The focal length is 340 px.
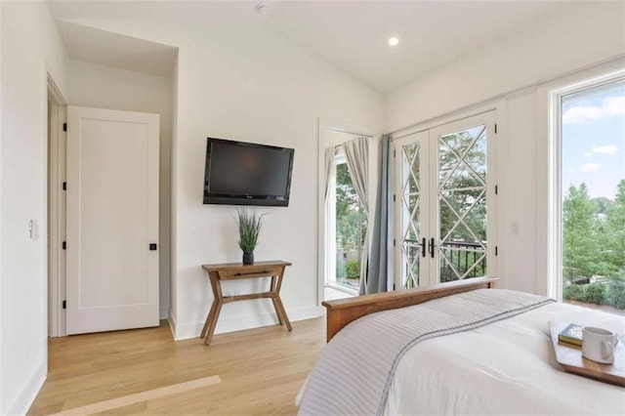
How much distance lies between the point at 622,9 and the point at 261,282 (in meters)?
3.83

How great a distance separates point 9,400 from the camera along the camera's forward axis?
6.15 feet

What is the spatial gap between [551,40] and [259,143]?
2856 millimetres

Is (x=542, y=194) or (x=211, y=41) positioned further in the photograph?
(x=211, y=41)

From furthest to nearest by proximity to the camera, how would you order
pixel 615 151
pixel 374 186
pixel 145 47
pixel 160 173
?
1. pixel 374 186
2. pixel 160 173
3. pixel 145 47
4. pixel 615 151

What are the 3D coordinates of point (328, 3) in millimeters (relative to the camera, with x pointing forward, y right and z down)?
(3209, 152, -1929)

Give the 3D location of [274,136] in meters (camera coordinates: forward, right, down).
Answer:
(3.86, -0.43, -0.81)

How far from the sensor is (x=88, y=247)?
3438 mm

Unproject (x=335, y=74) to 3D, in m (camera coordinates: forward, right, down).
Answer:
(4.28, 0.29, -1.68)

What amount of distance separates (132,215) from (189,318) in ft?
4.10

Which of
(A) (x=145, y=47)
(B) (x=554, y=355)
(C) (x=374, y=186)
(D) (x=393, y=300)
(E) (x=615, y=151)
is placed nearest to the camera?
(B) (x=554, y=355)

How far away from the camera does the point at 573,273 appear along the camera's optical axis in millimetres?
2867

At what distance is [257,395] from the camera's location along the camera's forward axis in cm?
226

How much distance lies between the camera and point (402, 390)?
4.22ft

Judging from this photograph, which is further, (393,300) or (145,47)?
(145,47)

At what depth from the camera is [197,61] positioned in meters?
3.45

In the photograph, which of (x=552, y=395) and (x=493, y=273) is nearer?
(x=552, y=395)

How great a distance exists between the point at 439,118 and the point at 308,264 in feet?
7.50

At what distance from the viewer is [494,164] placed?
338 centimetres

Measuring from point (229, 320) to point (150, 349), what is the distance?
759mm

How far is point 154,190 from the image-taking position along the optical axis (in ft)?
12.0

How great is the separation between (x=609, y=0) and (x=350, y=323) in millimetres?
3041

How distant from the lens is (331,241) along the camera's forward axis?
6.21 meters
